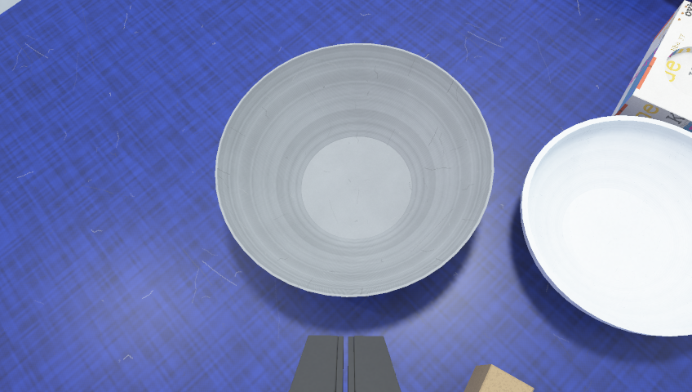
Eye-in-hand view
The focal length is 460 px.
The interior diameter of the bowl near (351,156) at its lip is 187 mm.
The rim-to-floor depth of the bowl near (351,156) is 53 mm.
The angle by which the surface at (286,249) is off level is 46 deg.
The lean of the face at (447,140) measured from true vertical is 45 deg.
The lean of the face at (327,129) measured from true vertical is 49 deg.
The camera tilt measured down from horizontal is 68 deg.
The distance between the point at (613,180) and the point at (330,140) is 217 mm.
